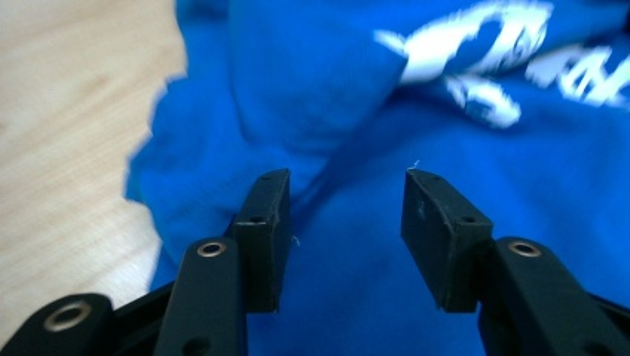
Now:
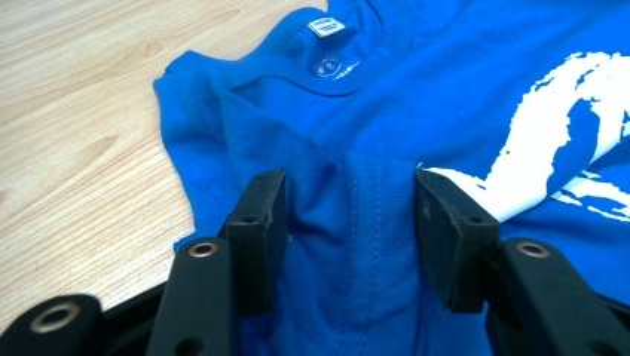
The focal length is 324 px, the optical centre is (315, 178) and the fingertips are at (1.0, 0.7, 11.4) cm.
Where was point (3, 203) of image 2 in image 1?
[5, 134]
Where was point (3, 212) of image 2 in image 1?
[5, 141]
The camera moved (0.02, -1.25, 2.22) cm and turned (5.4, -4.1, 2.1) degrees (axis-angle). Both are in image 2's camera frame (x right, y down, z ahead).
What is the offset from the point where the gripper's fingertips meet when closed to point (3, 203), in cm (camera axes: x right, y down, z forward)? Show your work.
Match in image 1: (5, 134)
Lens distortion: small
Without the rotation = (5, 134) rotated by (-5.4, 4.1, -2.1) degrees = (48, 177)
Shift in x = 48 - 3 = 45 px
Pixels from centre = 48 - 315 = -267 px
Depth = (focal length * move right - pixels from centre * move ahead) / shift = (324 * 0.02 - (-267) * 2.22) / 45 = (6.48 - (-592.74)) / 45 = 599.22 / 45 = 13.3 cm
Right of the camera = (x - centre x) * depth / focal length = (3 - 315) * 13.3 / 324 = -12.8 cm
Down from the camera = (y - centre y) * depth / focal length = (203 - 178) * 13.3 / 324 = 1.0 cm
From the fingertips = (right, down, depth) - fingertips = (-12.8, 1.0, 13.3) - (1.0, 0.7, 11.4) = (-13.8, 0.3, 1.9) cm
Would closing now pinch that exact spot? no
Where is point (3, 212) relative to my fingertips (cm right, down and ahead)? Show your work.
Match in image 1: (5, 141)
Lens distortion: small
Without the rotation = (5, 141) rotated by (-5.4, 4.1, -2.1) degrees = (47, 183)
Shift in x = 47 - 3 = 44 px
Pixels from centre = 47 - 315 = -268 px
Depth = (focal length * move right - pixels from centre * move ahead) / shift = (324 * 0.02 - (-268) * 2.22) / 44 = (6.48 - (-594.96)) / 44 = 601.44 / 44 = 13.7 cm
Right of the camera = (x - centre x) * depth / focal length = (3 - 315) * 13.7 / 324 = -13.2 cm
Down from the camera = (y - centre y) * depth / focal length = (212 - 178) * 13.7 / 324 = 1.4 cm
From the fingertips = (right, down, depth) - fingertips = (-13.2, 1.4, 13.7) - (1.0, 0.7, 11.4) = (-14.2, 0.7, 2.3) cm
Would closing now pinch that exact spot? no
